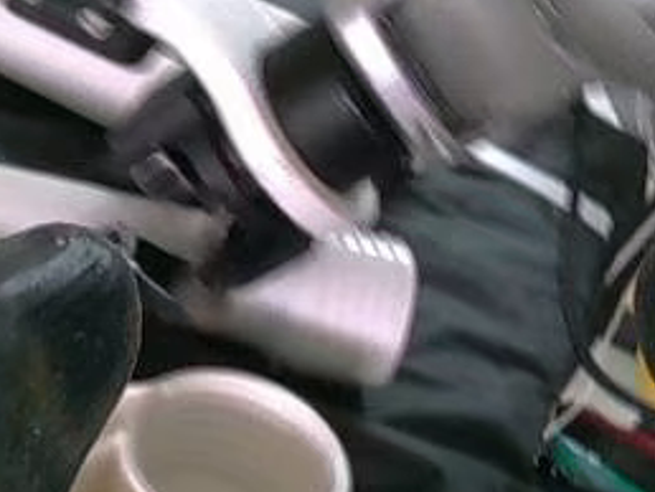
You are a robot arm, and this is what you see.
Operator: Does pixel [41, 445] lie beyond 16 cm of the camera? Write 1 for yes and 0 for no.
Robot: 0
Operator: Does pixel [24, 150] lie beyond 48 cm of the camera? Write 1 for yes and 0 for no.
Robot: 0
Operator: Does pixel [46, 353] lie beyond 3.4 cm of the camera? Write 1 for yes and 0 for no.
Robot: 1
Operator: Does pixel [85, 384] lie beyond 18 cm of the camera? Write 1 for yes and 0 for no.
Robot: 0
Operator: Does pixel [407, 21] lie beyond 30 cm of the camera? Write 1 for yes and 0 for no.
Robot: 0
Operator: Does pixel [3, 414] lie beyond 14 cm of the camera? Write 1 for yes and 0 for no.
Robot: 0
